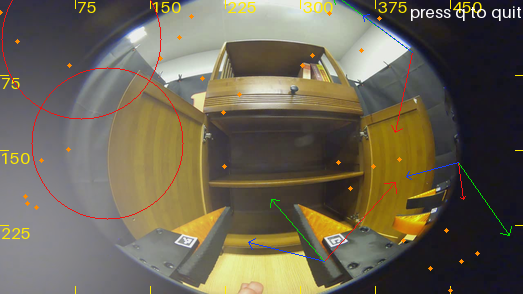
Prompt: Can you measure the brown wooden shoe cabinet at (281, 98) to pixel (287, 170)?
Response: Roughly 18.4 inches.

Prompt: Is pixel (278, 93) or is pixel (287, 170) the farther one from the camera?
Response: pixel (287, 170)

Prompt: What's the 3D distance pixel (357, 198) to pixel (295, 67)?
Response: Estimated: 38.2 inches.

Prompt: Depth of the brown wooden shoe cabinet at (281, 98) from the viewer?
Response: 14.6 inches or so.

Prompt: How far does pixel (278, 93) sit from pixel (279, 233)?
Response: Around 23.9 inches, point to point.

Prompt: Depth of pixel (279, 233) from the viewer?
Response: Close to 17.3 inches.

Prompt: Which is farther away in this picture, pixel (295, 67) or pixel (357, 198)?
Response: That's pixel (295, 67).

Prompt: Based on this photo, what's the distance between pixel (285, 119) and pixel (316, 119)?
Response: 4.3 inches or so.

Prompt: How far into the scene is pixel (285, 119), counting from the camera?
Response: Roughly 16.3 inches.

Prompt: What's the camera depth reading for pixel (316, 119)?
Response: Somewhere near 16.3 inches.

